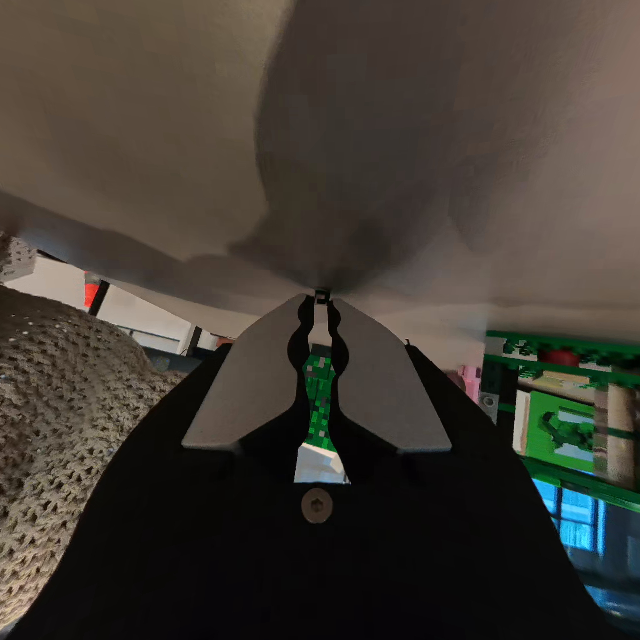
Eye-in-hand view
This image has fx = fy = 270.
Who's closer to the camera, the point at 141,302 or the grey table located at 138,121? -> grey table located at 138,121
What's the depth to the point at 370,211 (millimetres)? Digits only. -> 71
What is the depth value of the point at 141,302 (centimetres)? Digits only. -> 358.5
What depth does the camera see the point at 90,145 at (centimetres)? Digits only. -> 7.2
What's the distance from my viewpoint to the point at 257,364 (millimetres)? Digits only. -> 86
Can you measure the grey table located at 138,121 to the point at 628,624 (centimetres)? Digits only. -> 623.6
